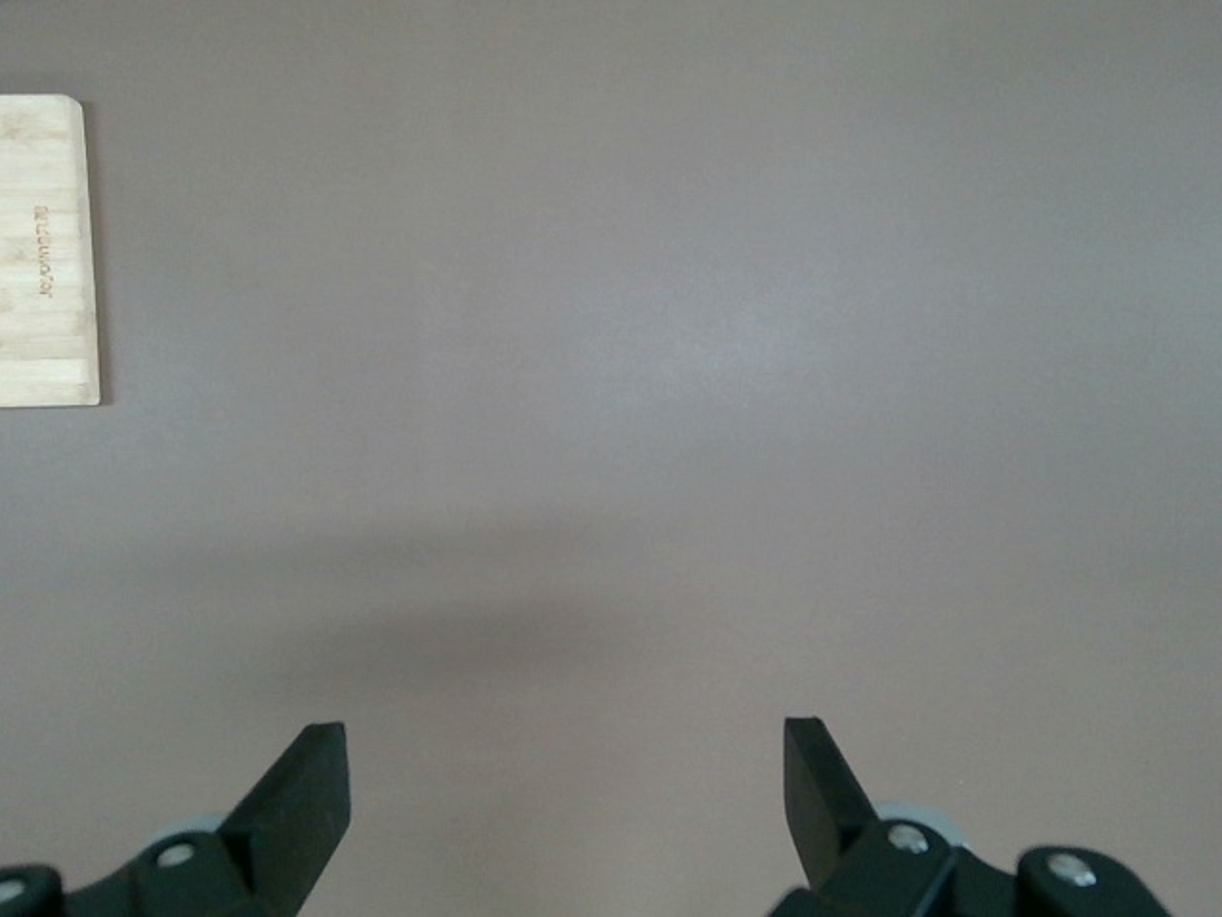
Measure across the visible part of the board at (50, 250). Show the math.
Real size ≈ 24.0 cm
Endpoints: (50, 96), (50, 405)
Size in pixels = 405 - 96 = 309 px
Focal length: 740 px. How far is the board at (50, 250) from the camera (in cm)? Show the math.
Distance from the camera = focal length * real size / size in pixels = 740 * 24.0 / 309 = 57.5 cm
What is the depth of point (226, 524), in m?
0.605
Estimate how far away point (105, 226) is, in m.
0.588
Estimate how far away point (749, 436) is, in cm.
60.7
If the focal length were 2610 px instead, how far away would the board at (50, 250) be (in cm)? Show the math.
Distance from the camera = focal length * real size / size in pixels = 2610 * 24.0 / 309 = 202.7 cm
